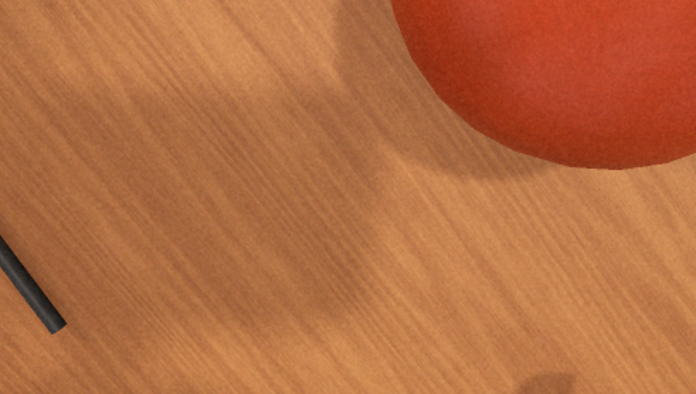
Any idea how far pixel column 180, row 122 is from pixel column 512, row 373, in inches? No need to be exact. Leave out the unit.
3
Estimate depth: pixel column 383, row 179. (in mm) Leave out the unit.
135
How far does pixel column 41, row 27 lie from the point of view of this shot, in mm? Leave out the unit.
132
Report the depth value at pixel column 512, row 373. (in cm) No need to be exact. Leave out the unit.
15
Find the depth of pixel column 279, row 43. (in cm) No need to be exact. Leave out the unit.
13
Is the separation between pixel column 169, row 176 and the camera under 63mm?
No
